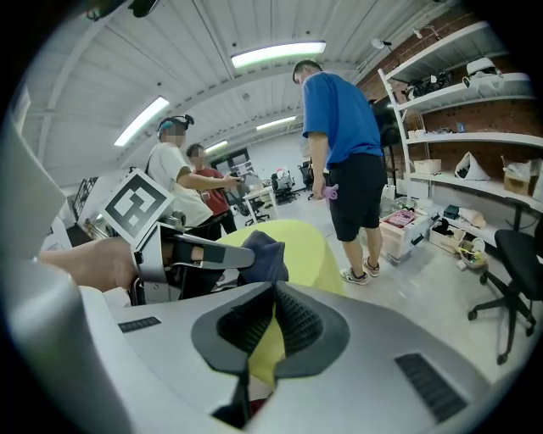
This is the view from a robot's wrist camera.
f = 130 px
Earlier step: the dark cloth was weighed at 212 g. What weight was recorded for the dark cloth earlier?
212 g
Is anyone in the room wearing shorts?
Yes, the person in the blue shirt is wearing black shorts.
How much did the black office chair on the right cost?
Can't tell from the photo.
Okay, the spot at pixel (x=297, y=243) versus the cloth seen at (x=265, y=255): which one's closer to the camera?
the cloth seen at (x=265, y=255)
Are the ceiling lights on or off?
The ceiling lights are on.
